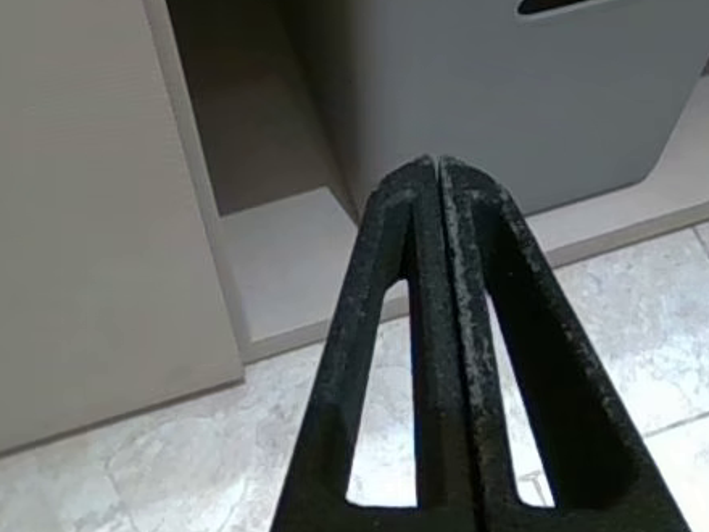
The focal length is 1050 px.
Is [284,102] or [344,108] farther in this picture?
[284,102]

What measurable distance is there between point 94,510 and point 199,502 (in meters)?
0.072

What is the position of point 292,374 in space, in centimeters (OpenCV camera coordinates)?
(-4.7, 8.0, 78.0)

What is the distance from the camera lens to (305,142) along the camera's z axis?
32.21 inches

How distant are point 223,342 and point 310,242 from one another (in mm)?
124

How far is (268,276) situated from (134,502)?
0.186 meters

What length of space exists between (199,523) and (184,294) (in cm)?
19.0

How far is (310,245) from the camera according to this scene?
0.785 m

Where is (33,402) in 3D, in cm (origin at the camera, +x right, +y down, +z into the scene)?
(-21.0, 8.9, 68.2)

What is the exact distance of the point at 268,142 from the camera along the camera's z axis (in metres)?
0.819

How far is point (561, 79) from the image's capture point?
24.81 inches

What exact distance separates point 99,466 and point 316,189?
0.847 feet

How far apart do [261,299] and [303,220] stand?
2.74 inches

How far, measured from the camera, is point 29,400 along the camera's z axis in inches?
26.61

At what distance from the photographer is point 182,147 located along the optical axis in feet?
1.714

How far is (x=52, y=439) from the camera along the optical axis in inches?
29.39

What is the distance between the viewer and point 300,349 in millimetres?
789

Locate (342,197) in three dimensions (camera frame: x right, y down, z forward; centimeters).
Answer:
(-1.0, -5.2, 79.8)

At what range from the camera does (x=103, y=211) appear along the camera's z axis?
0.531 metres
